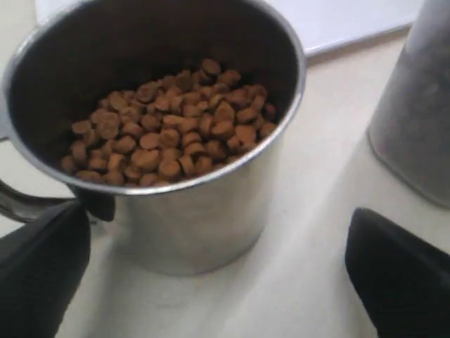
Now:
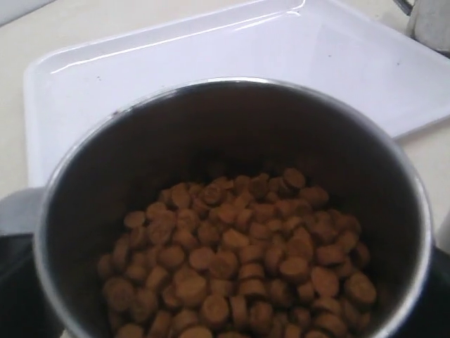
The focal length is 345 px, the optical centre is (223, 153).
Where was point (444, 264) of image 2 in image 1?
on the gripper
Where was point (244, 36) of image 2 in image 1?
out of view
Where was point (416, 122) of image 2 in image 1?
[380, 28]
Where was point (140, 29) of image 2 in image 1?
out of view
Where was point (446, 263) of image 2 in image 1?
on the gripper
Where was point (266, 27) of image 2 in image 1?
out of view
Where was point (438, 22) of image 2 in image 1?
out of view
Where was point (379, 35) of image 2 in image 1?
out of view
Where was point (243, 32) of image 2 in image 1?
out of view
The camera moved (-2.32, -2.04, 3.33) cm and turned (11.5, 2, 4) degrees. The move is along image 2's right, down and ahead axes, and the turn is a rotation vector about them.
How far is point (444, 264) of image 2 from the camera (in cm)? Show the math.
Same point in image 1: it moves with the camera, so can't triangulate
Depth by eye ≈ 7.6 cm
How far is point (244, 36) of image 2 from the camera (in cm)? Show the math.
Same point in image 1: out of view, so can't triangulate
Depth by eye ≈ 27.3 cm
